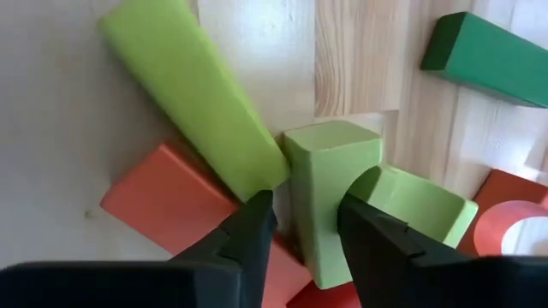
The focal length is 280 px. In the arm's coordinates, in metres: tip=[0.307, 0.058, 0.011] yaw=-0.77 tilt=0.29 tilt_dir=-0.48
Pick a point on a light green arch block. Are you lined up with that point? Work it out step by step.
Light green arch block: pixel (330, 197)
Going straight down, the gripper lands at: (306, 201)
Gap right in the picture ≈ 0.004 m
Gap up in the picture ≈ 0.008 m
Picture right, in the arm's axes = (cos(yaw), sin(yaw)) = (cos(-0.77), sin(-0.77)) = (0.718, -0.696)
Picture up, in the arm's axes = (-sin(yaw), cos(yaw)) = (0.696, 0.718)
Move = gap right × picture right + gap up × picture up = 0.004 × (0.718, -0.696) + 0.008 × (0.696, 0.718) = (0.008, 0.003) m
Goal = tip + move = (0.307, 0.058) + (0.008, 0.003) = (0.315, 0.061) m
Distance to move = √(0.008² + 0.003²) = 0.009 m
Lined up (within 0.02 m)? 0.009 < 0.02, so yes
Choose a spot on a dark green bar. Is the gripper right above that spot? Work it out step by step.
Dark green bar: pixel (492, 60)
Going straight down, the gripper lands at: (306, 201)
Gap right in the picture ≈ 0.086 m
Gap up in the picture ≈ 0.055 m
Picture right, in the arm's axes = (cos(yaw), sin(yaw)) = (cos(-0.77), sin(-0.77)) = (0.718, -0.696)
Picture up, in the arm's axes = (-sin(yaw), cos(yaw)) = (0.696, 0.718)
Move = gap right × picture right + gap up × picture up = 0.086 × (0.718, -0.696) + 0.055 × (0.696, 0.718) = (0.100, -0.020) m
Goal = tip + move = (0.307, 0.058) + (0.100, -0.020) = (0.407, 0.038) m
Distance to move = √(0.100² + (-0.020)²) = 0.102 m
Lined up (within 0.02 m)? 0.102 ≥ 0.02, so no
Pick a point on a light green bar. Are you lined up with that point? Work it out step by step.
Light green bar: pixel (193, 95)
Going straight down, the gripper lands at: (306, 201)
Gap right in the picture ≈ -0.040 m
Gap up in the picture ≈ 0.041 m
Picture right, in the arm's axes = (cos(yaw), sin(yaw)) = (cos(-0.77), sin(-0.77)) = (0.718, -0.696)
Picture up, in the arm's axes = (-sin(yaw), cos(yaw)) = (0.696, 0.718)
Move = gap right × picture right + gap up × picture up = -0.040 × (0.718, -0.696) + 0.041 × (0.696, 0.718) = (0.000, 0.057) m
Goal = tip + move = (0.307, 0.058) + (0.000, 0.057) = (0.307, 0.115) m
Distance to move = √(0.000² + 0.057²) = 0.057 m
Lined up (within 0.02 m)? 0.057 ≥ 0.02, so no
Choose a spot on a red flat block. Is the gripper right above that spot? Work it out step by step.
Red flat block: pixel (163, 201)
Going straight down, the gripper lands at: (306, 201)
Gap right in the picture ≈ -0.052 m
Gap up in the picture ≈ 0.006 m
Picture right, in the arm's axes = (cos(yaw), sin(yaw)) = (cos(-0.77), sin(-0.77)) = (0.718, -0.696)
Picture up, in the arm's axes = (-sin(yaw), cos(yaw)) = (0.696, 0.718)
Move = gap right × picture right + gap up × picture up = -0.052 × (0.718, -0.696) + 0.006 × (0.696, 0.718) = (-0.033, 0.040) m
Goal = tip + move = (0.307, 0.058) + (-0.033, 0.040) = (0.274, 0.098) m
Distance to move = √((-0.033)² + 0.040²) = 0.052 m
Lined up (within 0.02 m)? 0.052 ≥ 0.02, so no
